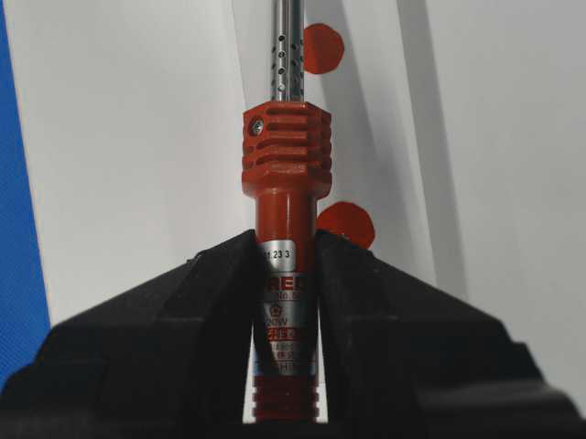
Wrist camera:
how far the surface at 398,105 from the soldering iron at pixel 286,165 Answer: 5.9 cm
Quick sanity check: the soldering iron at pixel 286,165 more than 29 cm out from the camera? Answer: no
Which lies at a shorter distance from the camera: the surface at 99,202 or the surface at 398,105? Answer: the surface at 398,105
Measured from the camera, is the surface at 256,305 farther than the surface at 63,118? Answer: no
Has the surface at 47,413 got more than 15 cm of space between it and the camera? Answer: no
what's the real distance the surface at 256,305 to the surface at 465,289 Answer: 9.0 cm
